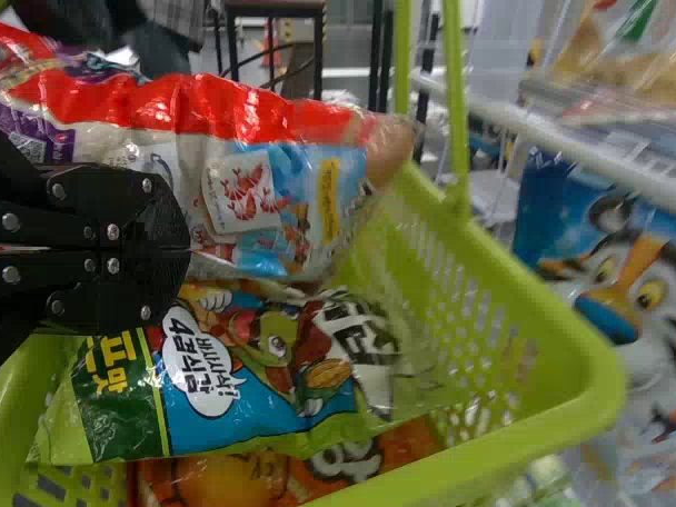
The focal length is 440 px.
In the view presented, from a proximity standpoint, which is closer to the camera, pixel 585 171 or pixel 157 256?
pixel 157 256

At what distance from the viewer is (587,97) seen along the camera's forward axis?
0.392 metres

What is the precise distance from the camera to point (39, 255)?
10.6 cm

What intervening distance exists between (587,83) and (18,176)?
438 millimetres

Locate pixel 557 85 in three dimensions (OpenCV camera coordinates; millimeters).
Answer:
(216, -166, 425)

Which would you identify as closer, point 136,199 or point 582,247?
point 136,199

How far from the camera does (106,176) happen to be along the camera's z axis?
0.126 meters

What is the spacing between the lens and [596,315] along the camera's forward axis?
14.12 inches

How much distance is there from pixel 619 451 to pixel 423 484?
29.3 centimetres

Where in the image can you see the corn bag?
(270, 366)

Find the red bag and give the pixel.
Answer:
(244,109)

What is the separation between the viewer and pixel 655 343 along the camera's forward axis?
0.319 metres

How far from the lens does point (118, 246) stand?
0.435 ft

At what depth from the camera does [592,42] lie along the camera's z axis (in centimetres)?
38.6

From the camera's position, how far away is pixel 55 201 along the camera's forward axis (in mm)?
109

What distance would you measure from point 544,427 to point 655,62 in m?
0.331

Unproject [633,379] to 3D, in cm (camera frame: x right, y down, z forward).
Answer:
(22.3, 9.6, 33.0)

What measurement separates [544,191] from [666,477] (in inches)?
9.88

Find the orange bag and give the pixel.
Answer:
(226, 488)

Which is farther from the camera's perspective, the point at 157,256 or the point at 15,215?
the point at 157,256
